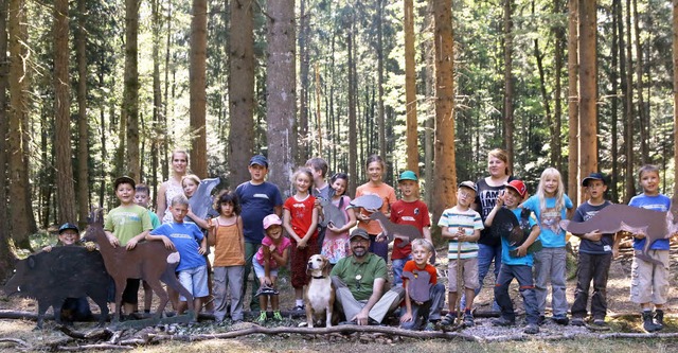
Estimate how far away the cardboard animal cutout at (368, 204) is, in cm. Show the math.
Edge pixels: (352, 199), (381, 207)
Actual size ≈ 34.5 cm
Size in pixels = √((381 - 352)² + (207 - 199)²) = 30 px
Focal length ≈ 600 px
Depth = focal length · actual size / size in pixels = 600 · 34.5 / 30 = 690.0 cm
